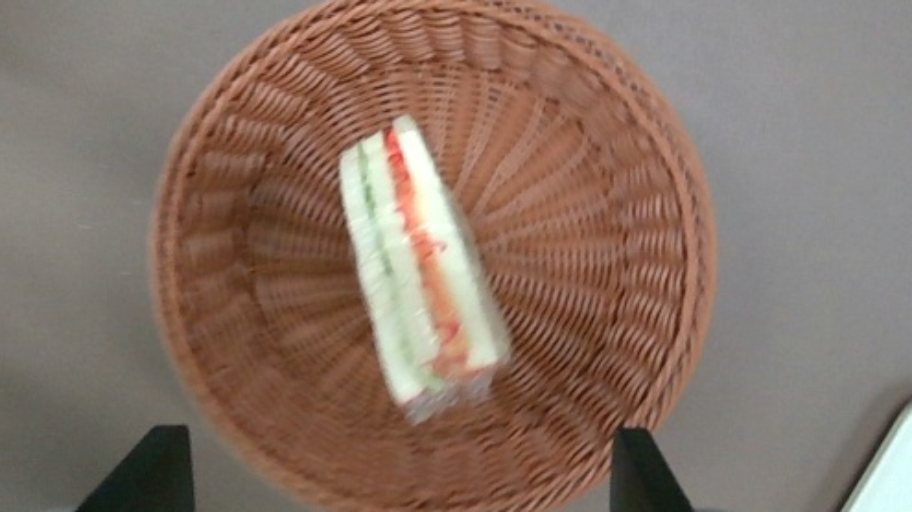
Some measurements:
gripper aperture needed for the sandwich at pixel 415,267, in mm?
54 mm

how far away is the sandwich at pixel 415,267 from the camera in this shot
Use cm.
32.2 cm

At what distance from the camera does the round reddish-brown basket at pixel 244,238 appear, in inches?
16.1 in

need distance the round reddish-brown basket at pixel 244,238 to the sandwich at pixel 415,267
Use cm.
13.5 cm

